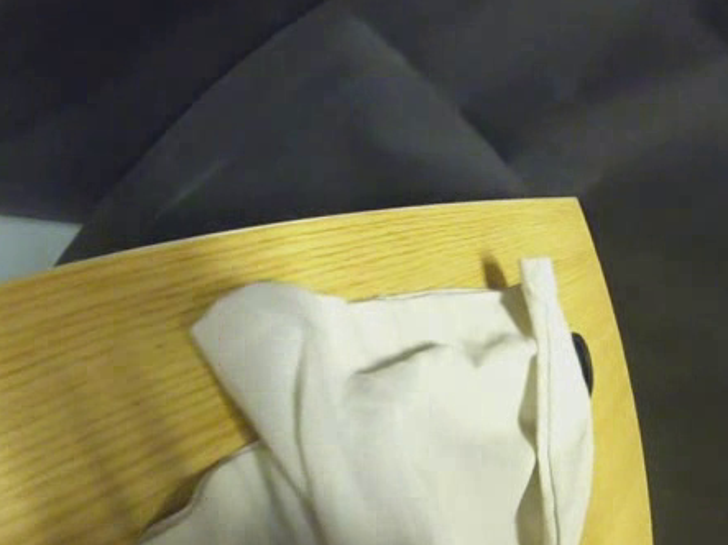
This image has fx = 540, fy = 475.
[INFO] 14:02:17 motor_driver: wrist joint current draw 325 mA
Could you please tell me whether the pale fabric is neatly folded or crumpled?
The pale fabric is crumpled, with loose folds and creases.

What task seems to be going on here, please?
It looks like a piece of cloth on a table is being handled, perhaps to fold or straighten it, though the exact task isn't clear.

I'm wondering how far the spot at column 401, row 509 is from point column 416, row 171. In centimetres, please. Digits only.
42.1

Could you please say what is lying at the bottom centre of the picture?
It is a piece of off-white cloth with a stitched edge.

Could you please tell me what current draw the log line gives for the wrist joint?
325 mA

